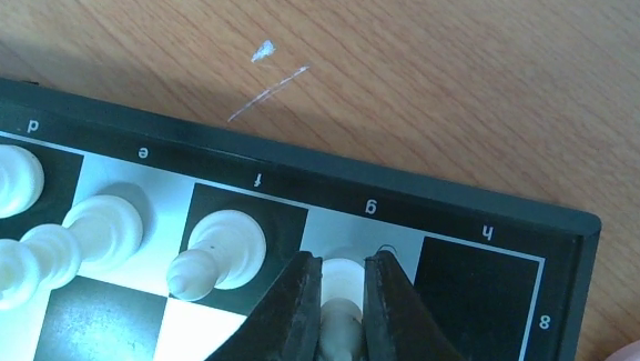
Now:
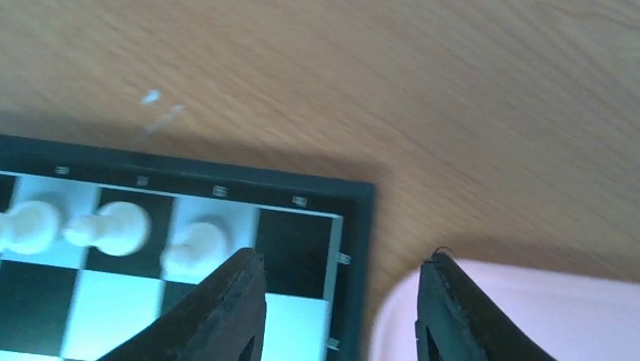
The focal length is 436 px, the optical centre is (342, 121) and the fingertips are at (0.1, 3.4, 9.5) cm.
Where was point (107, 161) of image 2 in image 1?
[208, 146]
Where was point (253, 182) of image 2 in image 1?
[425, 198]
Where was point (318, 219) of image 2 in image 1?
[511, 261]
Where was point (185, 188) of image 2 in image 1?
[321, 197]
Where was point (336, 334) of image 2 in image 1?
out of view
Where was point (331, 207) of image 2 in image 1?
[530, 244]
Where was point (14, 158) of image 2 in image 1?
[75, 127]
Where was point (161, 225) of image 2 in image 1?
[282, 248]
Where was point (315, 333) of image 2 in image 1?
out of view
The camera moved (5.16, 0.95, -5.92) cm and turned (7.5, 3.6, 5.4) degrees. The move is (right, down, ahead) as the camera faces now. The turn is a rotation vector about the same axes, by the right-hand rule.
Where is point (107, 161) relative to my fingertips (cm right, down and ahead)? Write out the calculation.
Same point in image 1: (208, 146)
Lens distortion: small
Without the rotation = (208, 146) rotated by (-7.5, -3.6, -5.4) degrees = (180, 220)
Shift in x = 180 - 107 = 73 px
Pixels from centre = 180 - 342 = -162 px
Depth = (focal length * move right - pixels from centre * move ahead) / shift = (436 * 5.16 - (-162) * (-5.92)) / 73 = (2249.76 - 959.04) / 73 = 1290.72 / 73 = 17.7 cm
Right of the camera = (x - centre x) * depth / focal length = (107 - 342) * 17.7 / 436 = -9.5 cm
Down from the camera = (y - centre y) * depth / focal length = (161 - 121) * 17.7 / 436 = 1.6 cm
From the fingertips = (right, down, depth) - fingertips = (-9.5, 1.6, 17.7) - (0.1, 3.4, 9.5) = (-9.6, -1.8, 8.2) cm
If I closed now, would that point be between the fingertips? no
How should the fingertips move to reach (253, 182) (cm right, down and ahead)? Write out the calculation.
Same point in image 1: (425, 198)
Lens distortion: small
Without the rotation = (425, 198) rotated by (-7.5, -3.6, -5.4) degrees = (409, 250)
Shift in x = 409 - 253 = 156 px
Pixels from centre = 409 - 342 = 67 px
Depth = (focal length * move right - pixels from centre * move ahead) / shift = (436 * 5.16 - 67 * (-5.92)) / 156 = (2249.76 - (-396.64)) / 156 = 2646.4 / 156 = 17.0 cm
Right of the camera = (x - centre x) * depth / focal length = (253 - 342) * 17.0 / 436 = -3.5 cm
Down from the camera = (y - centre y) * depth / focal length = (182 - 121) * 17.0 / 436 = 2.4 cm
From the fingertips = (right, down, depth) - fingertips = (-3.5, 2.4, 17.0) - (0.1, 3.4, 9.5) = (-3.6, -1.0, 7.5) cm
If I closed now, would that point be between the fingertips? no
